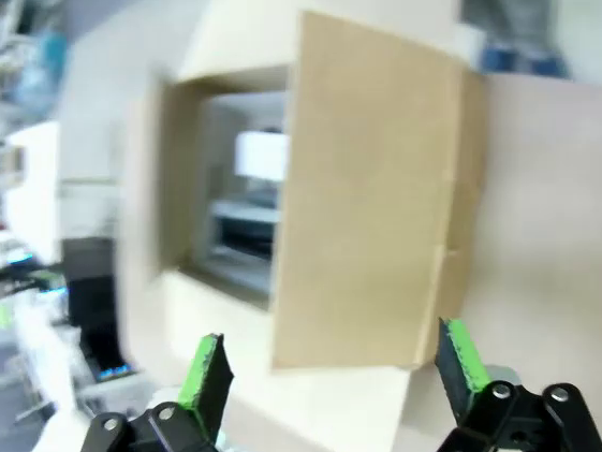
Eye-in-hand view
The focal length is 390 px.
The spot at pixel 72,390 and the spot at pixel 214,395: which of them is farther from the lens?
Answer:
The spot at pixel 72,390
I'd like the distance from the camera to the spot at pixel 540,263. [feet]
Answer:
1 foot
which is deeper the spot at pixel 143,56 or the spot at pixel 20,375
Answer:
The spot at pixel 20,375
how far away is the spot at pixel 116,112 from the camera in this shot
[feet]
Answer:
8 feet
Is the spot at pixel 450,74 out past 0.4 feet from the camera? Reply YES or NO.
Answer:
YES
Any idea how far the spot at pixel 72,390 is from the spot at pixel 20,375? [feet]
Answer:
13 feet
